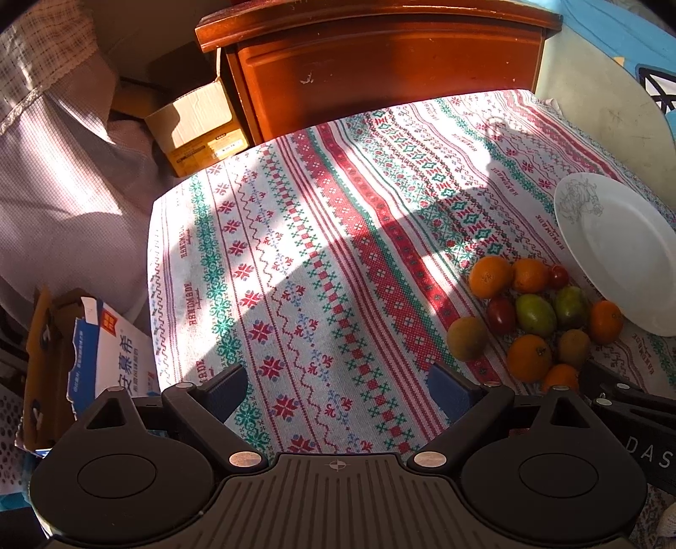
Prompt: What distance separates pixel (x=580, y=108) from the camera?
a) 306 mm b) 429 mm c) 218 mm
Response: a

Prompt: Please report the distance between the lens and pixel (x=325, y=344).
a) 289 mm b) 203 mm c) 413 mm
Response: b

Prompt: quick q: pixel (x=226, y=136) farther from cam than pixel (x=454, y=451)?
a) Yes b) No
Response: a

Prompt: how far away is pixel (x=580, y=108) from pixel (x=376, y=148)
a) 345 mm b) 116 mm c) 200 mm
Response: a

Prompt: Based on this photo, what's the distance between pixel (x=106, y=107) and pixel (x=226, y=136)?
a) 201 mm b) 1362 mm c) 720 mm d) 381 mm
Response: a

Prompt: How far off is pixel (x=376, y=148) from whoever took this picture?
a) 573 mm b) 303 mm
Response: b

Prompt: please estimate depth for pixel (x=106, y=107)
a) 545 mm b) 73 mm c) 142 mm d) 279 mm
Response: d

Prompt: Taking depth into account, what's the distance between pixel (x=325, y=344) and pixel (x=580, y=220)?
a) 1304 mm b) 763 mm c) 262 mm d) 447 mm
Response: c

